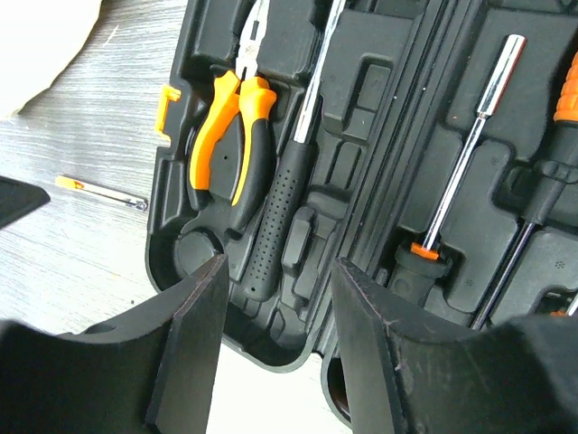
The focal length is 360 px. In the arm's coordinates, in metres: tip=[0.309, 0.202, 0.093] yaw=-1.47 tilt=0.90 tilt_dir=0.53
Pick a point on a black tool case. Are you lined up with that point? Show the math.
Black tool case: pixel (410, 63)
Spot straight below the gripper: (327, 245)
Error right in the picture ≈ 0.044 m
Error up in the picture ≈ 0.088 m
Picture right, in the arm's axes = (cos(yaw), sin(yaw)) = (cos(-1.47), sin(-1.47)) = (0.101, -0.995)
Picture up, in the arm's axes = (-sin(yaw), cos(yaw)) = (0.995, 0.101)
Move = error right · picture right + error up · picture up = 0.044 · (0.101, -0.995) + 0.088 · (0.995, 0.101) = (0.092, -0.035) m
Target = tip + move = (0.309, 0.202) + (0.092, -0.035) = (0.401, 0.167) m
Distance to move = √(0.092² + (-0.035)²) = 0.098 m
Lined up (within 0.02 m)? 0.098 ≥ 0.02, so no
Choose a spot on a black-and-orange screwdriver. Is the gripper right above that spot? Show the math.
Black-and-orange screwdriver: pixel (556, 171)
Spot straight below the gripper: (327, 245)
Error right in the picture ≈ 0.101 m
Error up in the picture ≈ 0.038 m
Picture right, in the arm's axes = (cos(yaw), sin(yaw)) = (cos(-1.47), sin(-1.47)) = (0.101, -0.995)
Picture up, in the arm's axes = (-sin(yaw), cos(yaw)) = (0.995, 0.101)
Move = error right · picture right + error up · picture up = 0.101 · (0.101, -0.995) + 0.038 · (0.995, 0.101) = (0.048, -0.097) m
Target = tip + move = (0.309, 0.202) + (0.048, -0.097) = (0.357, 0.105) m
Distance to move = √(0.048² + (-0.097)²) = 0.108 m
Lined up (within 0.02 m)? 0.108 ≥ 0.02, so no
